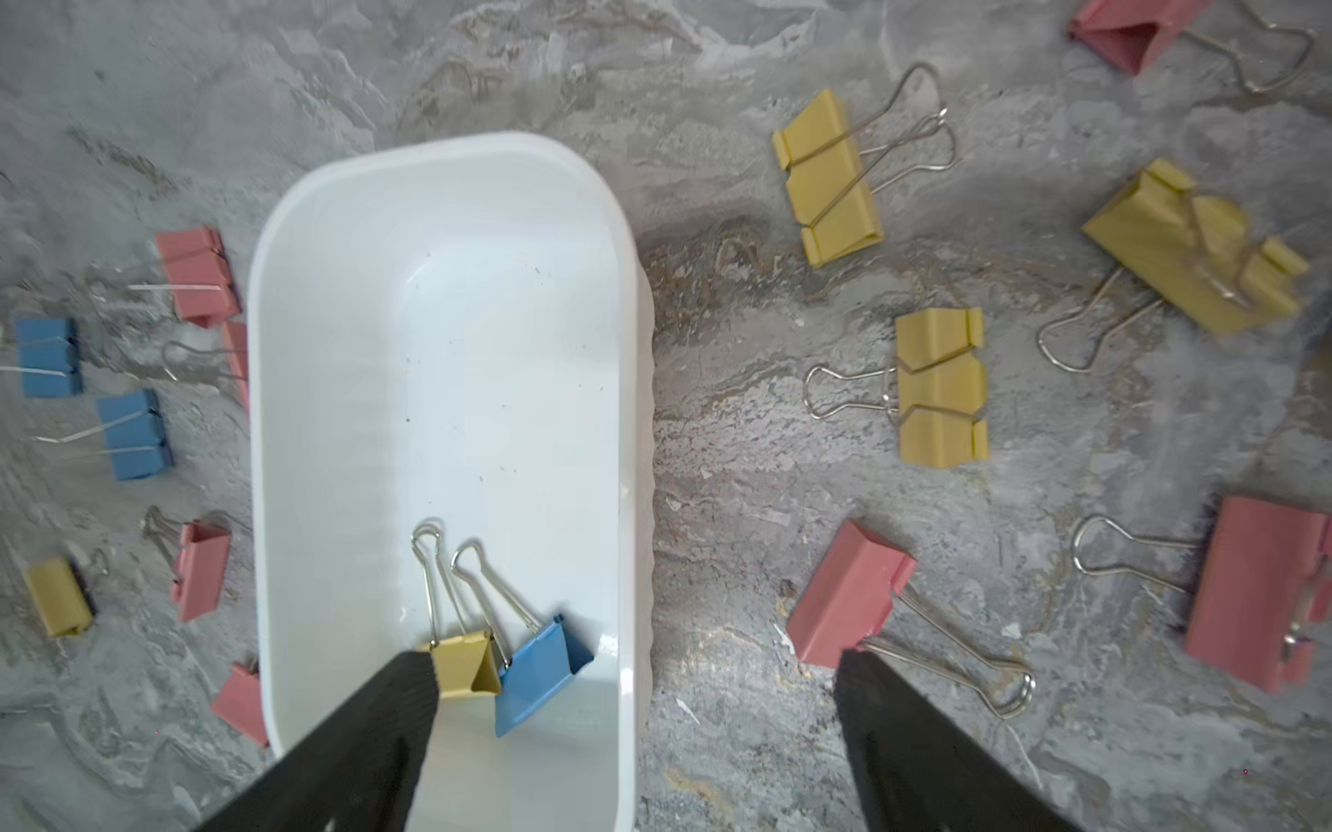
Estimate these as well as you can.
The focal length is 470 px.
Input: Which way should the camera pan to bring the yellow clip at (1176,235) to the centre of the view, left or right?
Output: right
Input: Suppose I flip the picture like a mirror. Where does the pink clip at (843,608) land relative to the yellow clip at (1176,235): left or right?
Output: right
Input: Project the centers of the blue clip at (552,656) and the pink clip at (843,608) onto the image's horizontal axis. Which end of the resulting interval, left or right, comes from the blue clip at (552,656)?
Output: left
